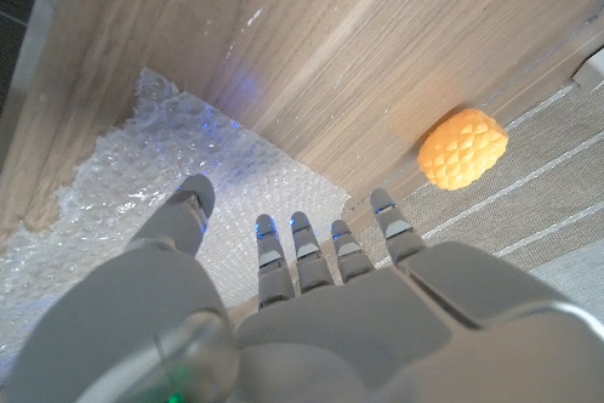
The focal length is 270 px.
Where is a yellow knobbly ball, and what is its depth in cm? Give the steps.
Pixel: (462, 148)
Edges: (441, 124), (481, 173)
Apparent size = √((481 - 441)² + (173 - 124)²) = 63 px
Actual size ≈ 7.9 cm
Depth = focal length · actual size / apparent size = 270 · 7.9 / 63 = 33.9 cm
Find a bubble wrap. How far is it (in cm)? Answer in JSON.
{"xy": [180, 140], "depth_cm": 15.9}
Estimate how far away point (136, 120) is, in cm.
13.7
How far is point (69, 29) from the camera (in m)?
0.096
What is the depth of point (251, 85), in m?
0.156
